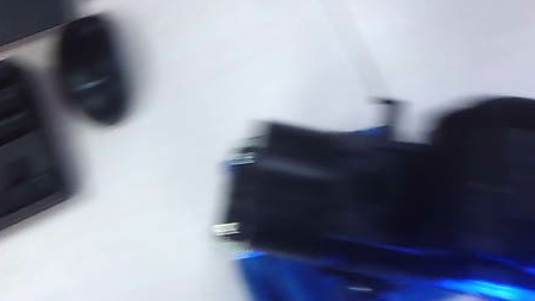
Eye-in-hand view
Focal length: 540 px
Measured end to end, the mouse is approximately 11 cm.
A gripper closing on the mouse needs an opening of about 6 cm.
In camera coordinates, the mouse has a depth of 47 cm.
